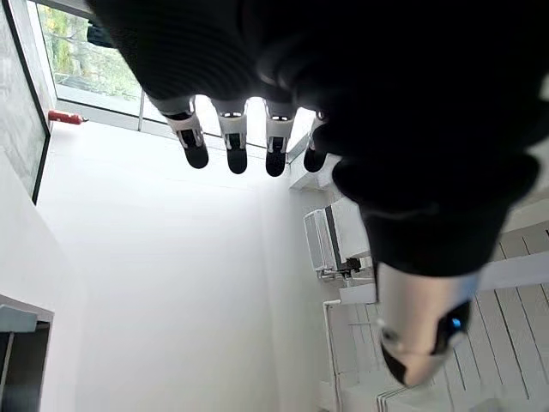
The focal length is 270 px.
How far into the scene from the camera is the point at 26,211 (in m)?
0.415

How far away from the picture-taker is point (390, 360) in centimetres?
11.1

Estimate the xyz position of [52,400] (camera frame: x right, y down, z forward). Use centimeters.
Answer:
(-58.8, 46.5, 67.8)

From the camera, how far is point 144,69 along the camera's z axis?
0.254ft

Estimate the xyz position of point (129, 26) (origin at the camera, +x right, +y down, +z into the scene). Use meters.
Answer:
(-0.036, -0.046, 0.063)

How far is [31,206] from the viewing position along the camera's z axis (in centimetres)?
44.5

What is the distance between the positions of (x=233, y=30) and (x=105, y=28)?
0.035m

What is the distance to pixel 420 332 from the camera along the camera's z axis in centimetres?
9.1

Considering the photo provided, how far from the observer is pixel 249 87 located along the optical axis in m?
0.082

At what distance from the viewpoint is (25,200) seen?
0.407 metres

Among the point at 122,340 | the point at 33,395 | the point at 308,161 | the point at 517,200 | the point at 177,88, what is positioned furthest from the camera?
the point at 122,340

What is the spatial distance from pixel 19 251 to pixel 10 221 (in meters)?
0.072

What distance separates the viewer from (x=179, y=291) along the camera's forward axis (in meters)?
2.732

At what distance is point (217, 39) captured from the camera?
2.46 inches

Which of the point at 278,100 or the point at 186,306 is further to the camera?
the point at 186,306

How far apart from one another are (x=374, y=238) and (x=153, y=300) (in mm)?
2944

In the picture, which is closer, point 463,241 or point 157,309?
point 463,241

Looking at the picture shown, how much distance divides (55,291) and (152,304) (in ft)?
7.101

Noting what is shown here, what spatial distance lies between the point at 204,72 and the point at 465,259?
0.085 metres

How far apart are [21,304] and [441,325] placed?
0.563 m

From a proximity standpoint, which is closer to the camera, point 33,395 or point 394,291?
point 394,291

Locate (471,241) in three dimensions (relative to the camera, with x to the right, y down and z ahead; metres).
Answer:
(0.047, 0.005, 0.065)

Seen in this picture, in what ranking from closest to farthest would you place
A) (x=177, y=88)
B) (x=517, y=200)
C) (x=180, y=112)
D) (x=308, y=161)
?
(x=517, y=200)
(x=177, y=88)
(x=180, y=112)
(x=308, y=161)
